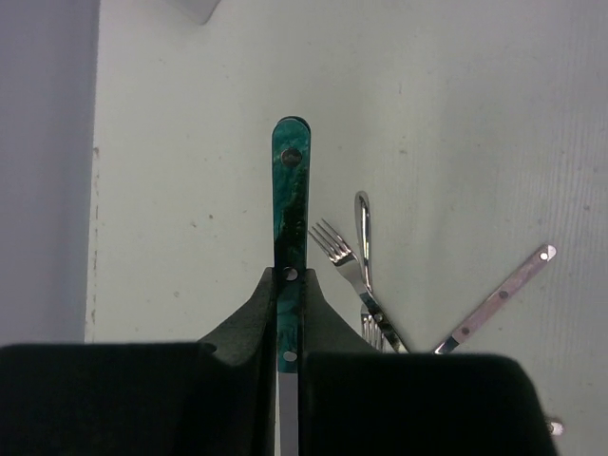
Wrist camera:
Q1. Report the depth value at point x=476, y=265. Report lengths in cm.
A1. 33.8 cm or so.

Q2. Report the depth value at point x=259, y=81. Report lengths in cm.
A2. It's roughly 42.3 cm from the lens.

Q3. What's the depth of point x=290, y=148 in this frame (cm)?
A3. Around 12.1 cm.

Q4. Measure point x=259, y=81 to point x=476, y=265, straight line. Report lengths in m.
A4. Straight line: 0.304 m.

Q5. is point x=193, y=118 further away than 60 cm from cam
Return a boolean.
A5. False

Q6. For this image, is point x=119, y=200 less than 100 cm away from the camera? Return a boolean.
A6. True

